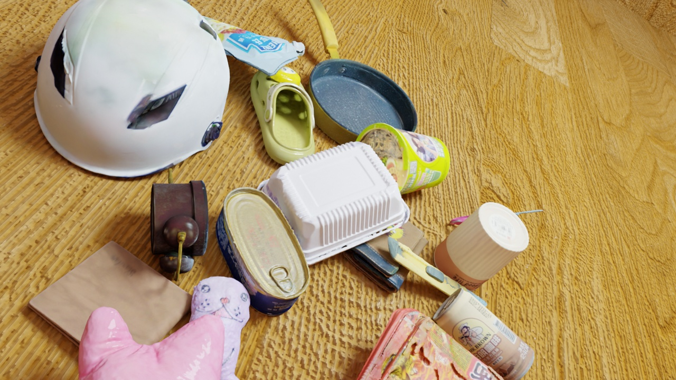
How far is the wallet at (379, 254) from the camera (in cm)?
65.1
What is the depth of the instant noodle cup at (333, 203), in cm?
61.4
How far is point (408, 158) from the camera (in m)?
0.667
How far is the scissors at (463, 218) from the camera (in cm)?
73.4
